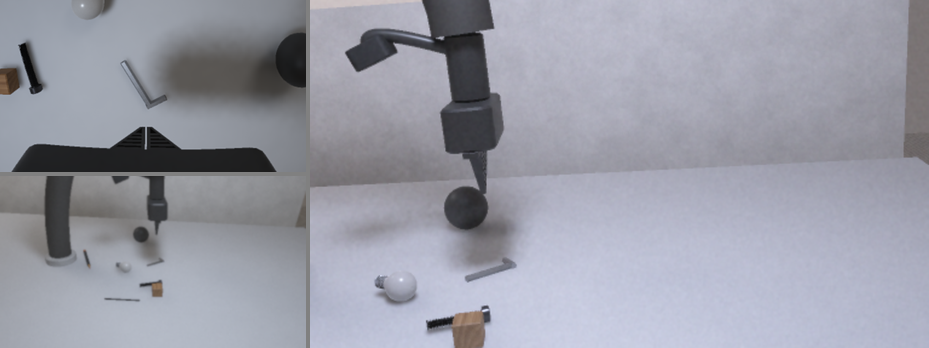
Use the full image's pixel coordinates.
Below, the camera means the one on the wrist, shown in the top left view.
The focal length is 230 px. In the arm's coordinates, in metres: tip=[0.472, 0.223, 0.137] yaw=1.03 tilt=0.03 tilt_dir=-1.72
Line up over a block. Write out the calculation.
Block: pixel (4, 81)
Going straight down, the gripper lands at: (148, 85)
Offset right in the image ≈ -0.158 m
Offset up in the image ≈ 0.011 m
Image right, in the arm's axes = (cos(yaw), sin(yaw)) = (cos(1.03), sin(1.03)) = (0.515, 0.857)
Image up, in the arm's axes = (-sin(yaw), cos(yaw)) = (-0.857, 0.515)
Move = offset right × image right + offset up × image up = -0.158 × (0.515, 0.857) + 0.011 × (-0.857, 0.515) = (-0.091, -0.130) m
Goal = tip + move = (0.472, 0.223) + (-0.091, -0.130) = (0.381, 0.093) m
Distance to move = √((-0.091)² + (-0.130)²) = 0.159 m
Lined up already (within 0.02 m)? 0.159 ≥ 0.02, so no
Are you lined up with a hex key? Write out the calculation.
Hex key: pixel (140, 87)
Going straight down, the gripper lands at: (148, 85)
Offset right in the image ≈ -0.009 m
Offset up in the image ≈ -0.001 m
Image right, in the arm's axes = (cos(yaw), sin(yaw)) = (cos(1.03), sin(1.03)) = (0.515, 0.857)
Image up, in the arm's axes = (-sin(yaw), cos(yaw)) = (-0.857, 0.515)
Move = offset right × image right + offset up × image up = -0.009 × (0.515, 0.857) + (-0.001) × (-0.857, 0.515) = (-0.004, -0.008) m
Goal = tip + move = (0.472, 0.223) + (-0.004, -0.008) = (0.468, 0.215) m
Distance to move = √((-0.004)² + (-0.008)²) = 0.009 m
Lined up (within 0.02 m)? 0.009 < 0.02, so yes
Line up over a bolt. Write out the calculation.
Bolt: pixel (30, 70)
Going straight down, the gripper lands at: (148, 85)
Offset right in the image ≈ -0.130 m
Offset up in the image ≈ 0.019 m
Image right, in the arm's axes = (cos(yaw), sin(yaw)) = (cos(1.03), sin(1.03)) = (0.515, 0.857)
Image up, in the arm's axes = (-sin(yaw), cos(yaw)) = (-0.857, 0.515)
Move = offset right × image right + offset up × image up = -0.130 × (0.515, 0.857) + 0.019 × (-0.857, 0.515) = (-0.083, -0.102) m
Goal = tip + move = (0.472, 0.223) + (-0.083, -0.102) = (0.389, 0.121) m
Distance to move = √((-0.083)² + (-0.102)²) = 0.132 m
Lined up already (within 0.02 m)? 0.132 ≥ 0.02, so no
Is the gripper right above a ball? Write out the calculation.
Ball: pixel (301, 60)
Going straight down, the gripper lands at: (148, 85)
Offset right in the image ≈ 0.139 m
Offset up in the image ≈ 0.048 m
Image right, in the arm's axes = (cos(yaw), sin(yaw)) = (cos(1.03), sin(1.03)) = (0.515, 0.857)
Image up, in the arm's axes = (-sin(yaw), cos(yaw)) = (-0.857, 0.515)
Move = offset right × image right + offset up × image up = 0.139 × (0.515, 0.857) + 0.048 × (-0.857, 0.515) = (0.030, 0.144) m
Goal = tip + move = (0.472, 0.223) + (0.030, 0.144) = (0.502, 0.367) m
Distance to move = √(0.030² + 0.144²) = 0.147 m
Lined up (within 0.02 m)? 0.147 ≥ 0.02, so no
